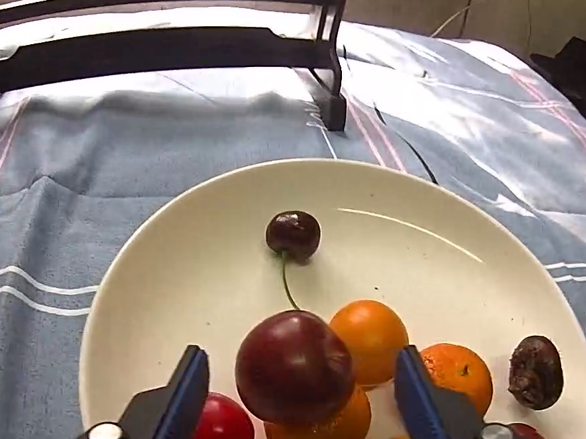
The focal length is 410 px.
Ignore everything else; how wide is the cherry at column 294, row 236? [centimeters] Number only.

3.0

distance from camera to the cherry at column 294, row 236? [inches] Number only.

8.8

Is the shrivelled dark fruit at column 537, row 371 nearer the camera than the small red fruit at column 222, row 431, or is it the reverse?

small red fruit

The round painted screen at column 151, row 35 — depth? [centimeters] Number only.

31.1

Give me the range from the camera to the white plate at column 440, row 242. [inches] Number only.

9.9

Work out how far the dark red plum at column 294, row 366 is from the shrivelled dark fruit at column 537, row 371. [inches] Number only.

5.3

